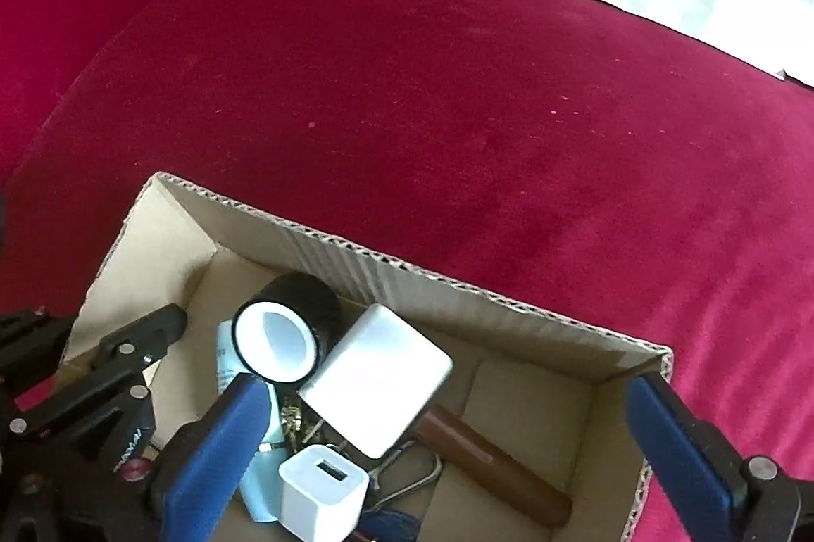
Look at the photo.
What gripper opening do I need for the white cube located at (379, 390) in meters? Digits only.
0.041
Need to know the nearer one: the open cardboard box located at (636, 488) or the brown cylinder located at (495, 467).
open cardboard box
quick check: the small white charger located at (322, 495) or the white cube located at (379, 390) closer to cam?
small white charger
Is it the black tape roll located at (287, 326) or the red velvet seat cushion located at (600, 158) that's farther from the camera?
red velvet seat cushion
